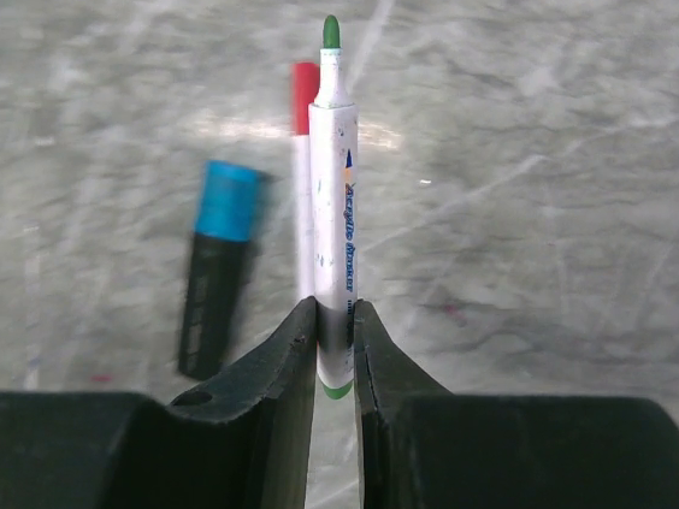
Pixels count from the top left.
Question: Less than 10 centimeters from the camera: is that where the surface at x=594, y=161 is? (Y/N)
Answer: N

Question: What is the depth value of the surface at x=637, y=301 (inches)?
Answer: 7.0 inches

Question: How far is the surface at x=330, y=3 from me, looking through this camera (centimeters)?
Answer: 20.0 centimeters

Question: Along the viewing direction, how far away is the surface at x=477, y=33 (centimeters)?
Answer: 18.4 centimeters

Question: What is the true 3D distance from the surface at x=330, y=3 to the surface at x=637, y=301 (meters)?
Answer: 0.174 meters

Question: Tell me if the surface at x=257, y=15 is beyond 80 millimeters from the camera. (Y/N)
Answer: Y

